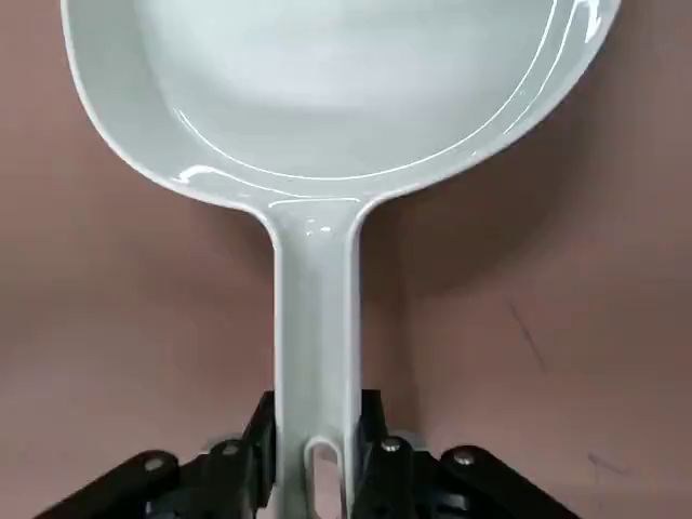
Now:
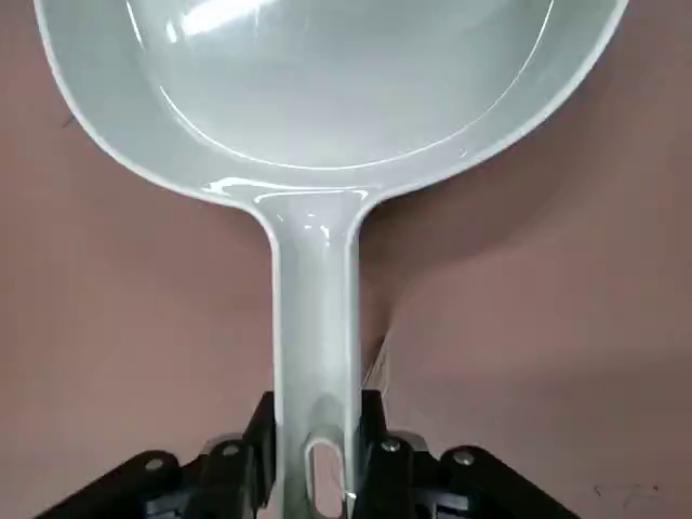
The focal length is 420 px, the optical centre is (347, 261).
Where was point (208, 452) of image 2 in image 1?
on the gripper
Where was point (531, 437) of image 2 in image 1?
out of view
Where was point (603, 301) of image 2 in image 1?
out of view
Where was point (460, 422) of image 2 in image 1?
out of view
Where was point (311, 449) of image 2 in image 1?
moved
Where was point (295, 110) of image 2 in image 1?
out of view
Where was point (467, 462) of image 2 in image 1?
on the gripper
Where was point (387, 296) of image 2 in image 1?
out of view
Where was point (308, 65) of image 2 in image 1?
out of view
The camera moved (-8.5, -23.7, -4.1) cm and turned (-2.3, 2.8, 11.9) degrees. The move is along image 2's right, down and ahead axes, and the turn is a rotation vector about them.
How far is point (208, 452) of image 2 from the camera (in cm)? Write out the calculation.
Same point in image 1: it moves with the camera, so can't triangulate
Estimated depth: about 10.7 cm
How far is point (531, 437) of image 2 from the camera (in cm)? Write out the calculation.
Same point in image 1: out of view, so can't triangulate
Estimated depth: about 21.8 cm
